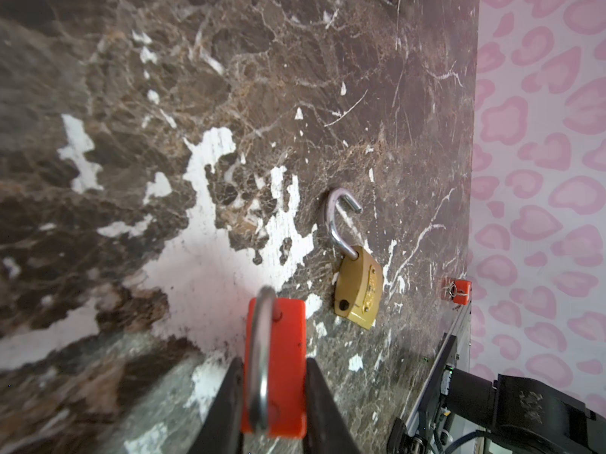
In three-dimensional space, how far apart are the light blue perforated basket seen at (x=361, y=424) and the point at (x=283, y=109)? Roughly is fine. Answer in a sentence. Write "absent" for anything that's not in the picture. absent
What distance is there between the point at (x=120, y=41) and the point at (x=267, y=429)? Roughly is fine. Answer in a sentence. That's roughly 12 cm.
